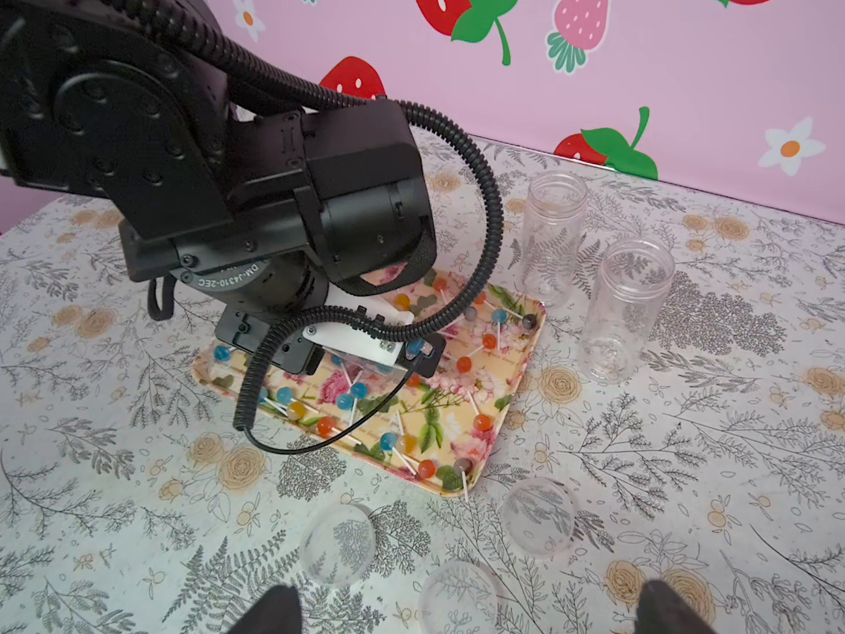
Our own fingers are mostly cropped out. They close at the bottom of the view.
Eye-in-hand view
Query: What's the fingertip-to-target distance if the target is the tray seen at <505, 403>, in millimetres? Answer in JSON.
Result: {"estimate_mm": 304}
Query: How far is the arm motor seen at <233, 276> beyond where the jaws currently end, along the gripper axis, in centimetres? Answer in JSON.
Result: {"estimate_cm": 14.0}
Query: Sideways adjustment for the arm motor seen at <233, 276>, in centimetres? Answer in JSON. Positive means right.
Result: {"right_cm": -11.2}
